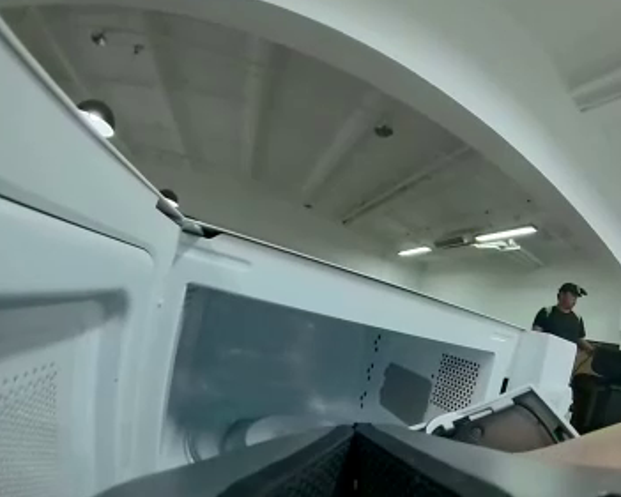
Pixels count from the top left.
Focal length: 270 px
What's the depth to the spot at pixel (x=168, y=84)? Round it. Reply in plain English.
Looks like 3.6 metres.
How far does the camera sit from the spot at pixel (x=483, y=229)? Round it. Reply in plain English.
Approximately 4.4 metres.
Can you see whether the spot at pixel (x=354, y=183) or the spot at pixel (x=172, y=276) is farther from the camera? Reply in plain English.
It's the spot at pixel (x=354, y=183).
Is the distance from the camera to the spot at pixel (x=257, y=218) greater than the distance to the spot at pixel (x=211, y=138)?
Yes.
